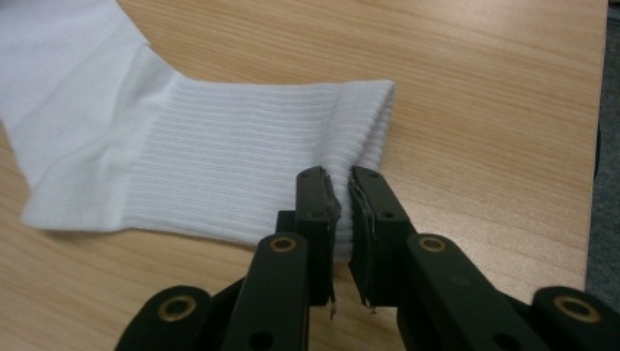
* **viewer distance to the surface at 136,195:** 0.14m.
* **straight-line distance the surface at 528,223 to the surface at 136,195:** 0.16m.
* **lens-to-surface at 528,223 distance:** 0.12m.
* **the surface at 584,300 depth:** 0.06m.
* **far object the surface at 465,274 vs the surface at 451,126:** The surface at 451,126.
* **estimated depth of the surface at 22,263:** 0.13m.
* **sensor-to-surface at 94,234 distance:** 0.13m.
